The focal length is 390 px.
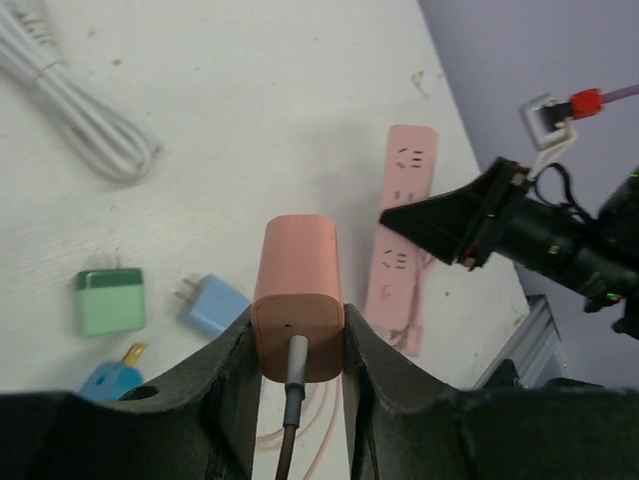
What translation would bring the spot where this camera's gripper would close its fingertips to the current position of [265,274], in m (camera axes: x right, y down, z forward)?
(-0.011, -0.015, -0.027)

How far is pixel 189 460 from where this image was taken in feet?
0.201

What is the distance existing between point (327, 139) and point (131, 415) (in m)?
0.441

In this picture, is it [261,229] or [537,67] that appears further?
[537,67]

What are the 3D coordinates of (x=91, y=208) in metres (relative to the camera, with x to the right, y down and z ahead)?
(-0.176, -0.026, 0.290)

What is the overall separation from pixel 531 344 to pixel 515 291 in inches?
3.73

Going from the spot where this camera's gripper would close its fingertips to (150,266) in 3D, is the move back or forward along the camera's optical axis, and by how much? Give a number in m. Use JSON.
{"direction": "forward", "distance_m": 0.160}

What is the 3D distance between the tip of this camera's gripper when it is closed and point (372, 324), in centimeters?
26.9

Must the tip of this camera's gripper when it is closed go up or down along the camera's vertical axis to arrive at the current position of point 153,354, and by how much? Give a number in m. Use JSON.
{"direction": "down", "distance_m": 0.061}

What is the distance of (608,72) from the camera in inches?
22.44

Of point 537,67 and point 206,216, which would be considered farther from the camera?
point 537,67

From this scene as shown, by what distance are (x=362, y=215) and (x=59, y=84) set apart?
12.54 inches

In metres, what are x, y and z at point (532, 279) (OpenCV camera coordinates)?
(0.396, 0.069, 0.741)

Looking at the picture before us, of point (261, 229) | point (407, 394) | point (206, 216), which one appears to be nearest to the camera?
point (407, 394)

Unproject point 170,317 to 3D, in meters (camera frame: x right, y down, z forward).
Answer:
(-0.125, 0.060, 0.311)

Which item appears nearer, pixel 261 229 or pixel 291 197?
pixel 261 229

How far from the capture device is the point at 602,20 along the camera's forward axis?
555mm

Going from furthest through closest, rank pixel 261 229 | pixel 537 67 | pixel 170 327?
pixel 537 67 > pixel 261 229 > pixel 170 327

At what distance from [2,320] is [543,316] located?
2.568 feet

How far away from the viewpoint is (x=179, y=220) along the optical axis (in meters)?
0.330

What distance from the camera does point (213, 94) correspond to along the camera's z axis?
37.4cm

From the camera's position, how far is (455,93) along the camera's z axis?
0.726 m

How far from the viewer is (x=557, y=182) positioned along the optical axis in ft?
2.175

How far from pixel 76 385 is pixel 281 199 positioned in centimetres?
23.4

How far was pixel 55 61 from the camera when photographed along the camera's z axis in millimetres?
265

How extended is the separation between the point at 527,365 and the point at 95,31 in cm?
73.2

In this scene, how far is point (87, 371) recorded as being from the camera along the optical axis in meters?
0.269
